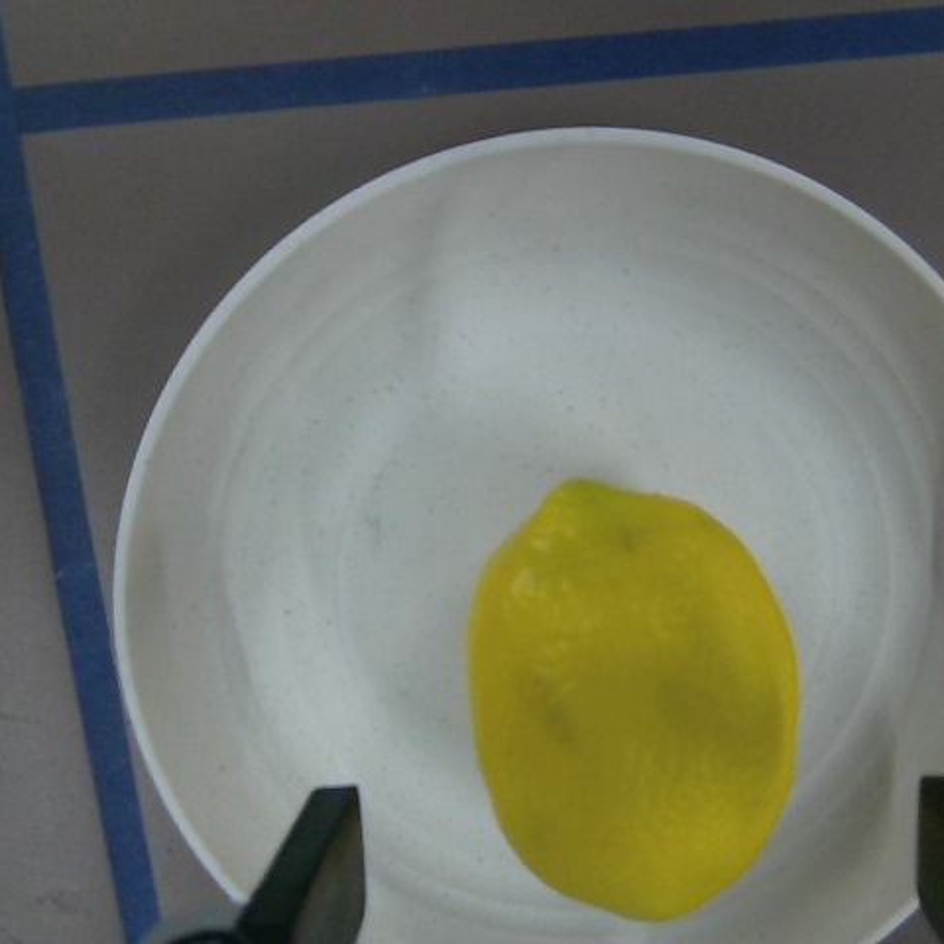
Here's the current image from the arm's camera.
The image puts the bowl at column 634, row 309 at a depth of 20.4 cm.
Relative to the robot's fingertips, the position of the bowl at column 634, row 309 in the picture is higher.
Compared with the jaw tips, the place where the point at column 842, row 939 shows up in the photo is lower.
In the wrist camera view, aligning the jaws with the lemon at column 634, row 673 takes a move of 0.0 cm to the left and 2.4 cm up.
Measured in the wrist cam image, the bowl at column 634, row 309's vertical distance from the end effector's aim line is 9.0 cm up.
